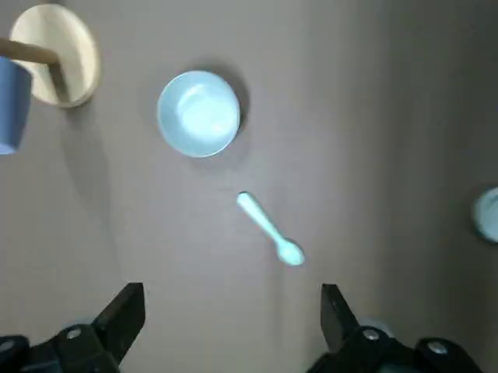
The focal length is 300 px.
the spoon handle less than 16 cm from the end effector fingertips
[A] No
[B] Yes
A
